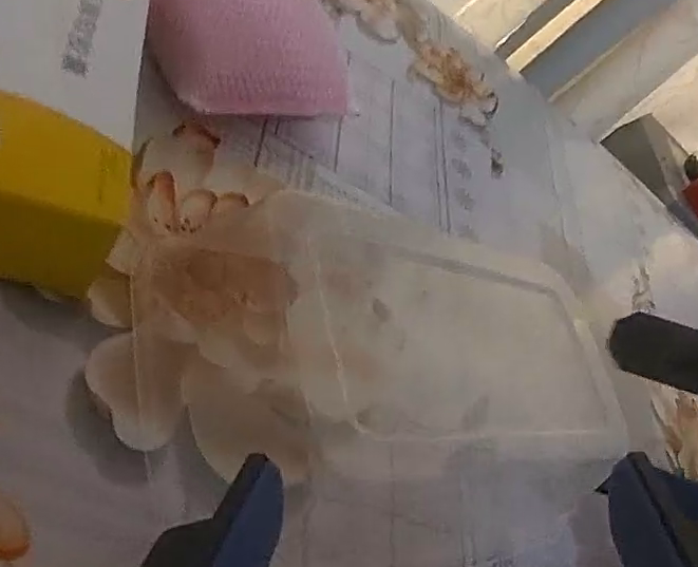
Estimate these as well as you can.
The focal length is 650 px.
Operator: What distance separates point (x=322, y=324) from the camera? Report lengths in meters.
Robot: 0.209 meters
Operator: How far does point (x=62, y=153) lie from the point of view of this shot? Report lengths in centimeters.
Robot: 13.8 centimeters
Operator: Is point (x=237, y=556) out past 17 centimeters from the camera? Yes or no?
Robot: No
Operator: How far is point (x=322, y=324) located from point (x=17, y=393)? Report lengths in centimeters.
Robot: 10.1 centimeters
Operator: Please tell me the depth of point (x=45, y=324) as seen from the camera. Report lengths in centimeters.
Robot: 14.8 centimeters
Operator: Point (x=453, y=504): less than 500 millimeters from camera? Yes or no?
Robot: Yes
